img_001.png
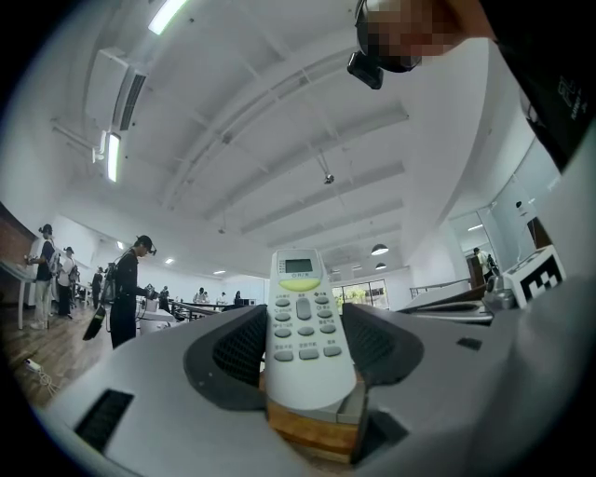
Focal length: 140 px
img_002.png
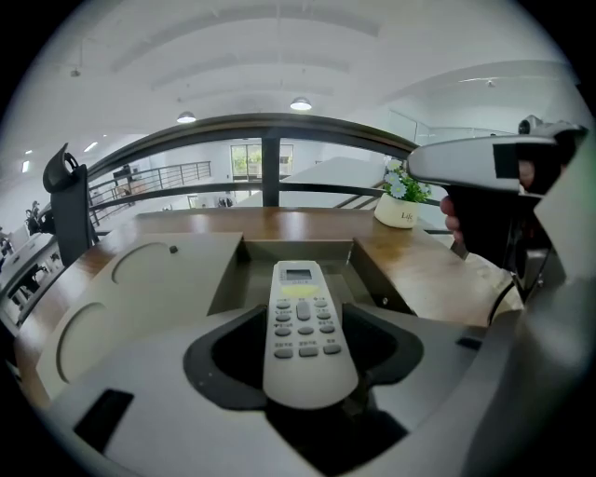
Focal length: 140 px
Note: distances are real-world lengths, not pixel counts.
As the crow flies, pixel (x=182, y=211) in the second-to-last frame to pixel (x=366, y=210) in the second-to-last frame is 5.83 m.
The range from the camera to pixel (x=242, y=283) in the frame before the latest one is 5.54 m.
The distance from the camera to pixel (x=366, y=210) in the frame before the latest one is 4.46 m.
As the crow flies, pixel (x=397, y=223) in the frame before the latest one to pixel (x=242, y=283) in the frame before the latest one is 6.85 m.
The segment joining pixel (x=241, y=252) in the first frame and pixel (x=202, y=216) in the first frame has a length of 1.93 m.
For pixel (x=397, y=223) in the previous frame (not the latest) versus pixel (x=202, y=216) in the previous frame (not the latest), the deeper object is pixel (x=397, y=223) in the previous frame (not the latest).
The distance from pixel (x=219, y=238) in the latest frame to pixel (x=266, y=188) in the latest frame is 0.36 m.
